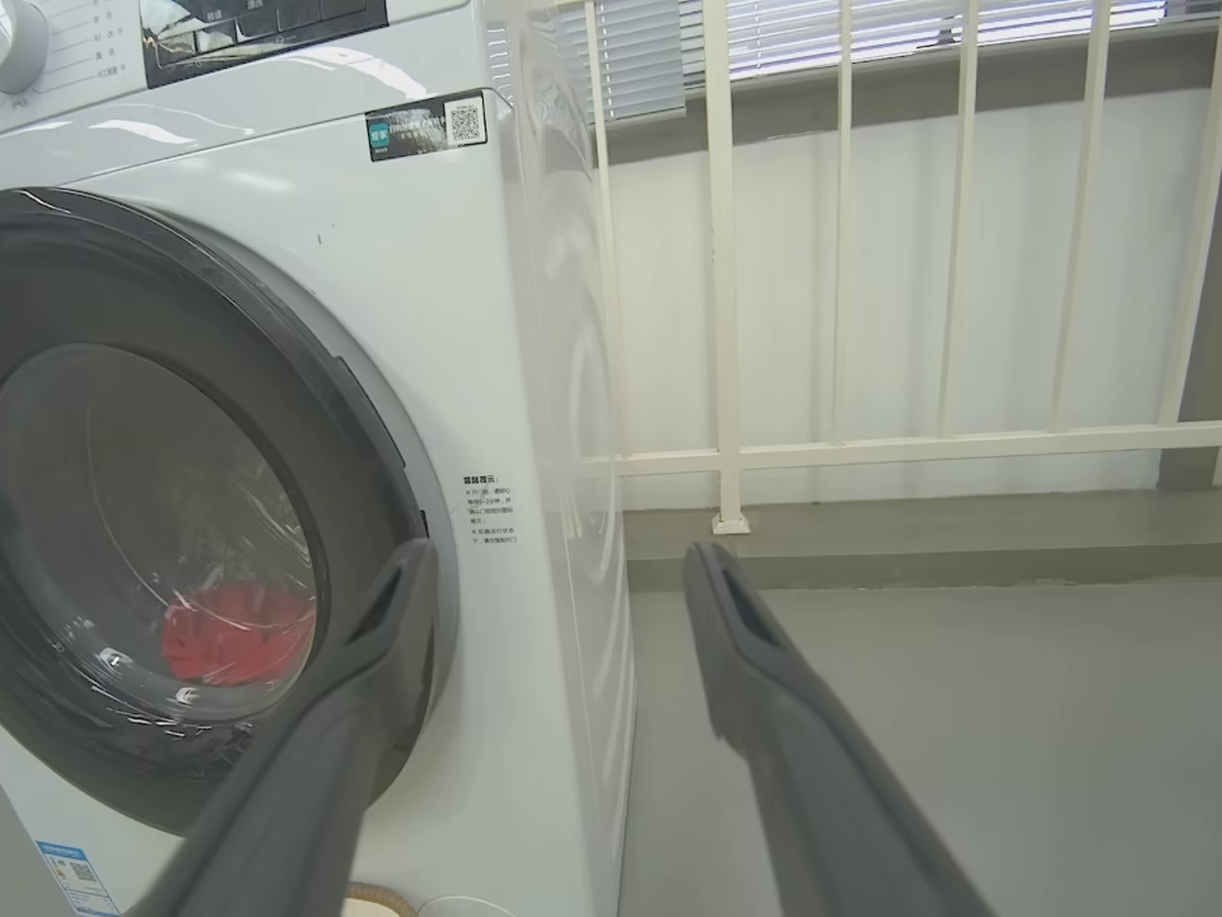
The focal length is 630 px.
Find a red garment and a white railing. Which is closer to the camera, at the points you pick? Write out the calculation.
Red garment: at (238, 628), depth ≈ 55.7 cm
White railing: at (730, 460), depth ≈ 126.0 cm
Comparison: 55.7 < 126.0
Closer: red garment
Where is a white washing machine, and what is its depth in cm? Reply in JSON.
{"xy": [181, 233], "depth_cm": 32.2}
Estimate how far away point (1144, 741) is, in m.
0.73
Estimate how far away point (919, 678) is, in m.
0.90
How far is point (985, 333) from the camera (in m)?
1.15
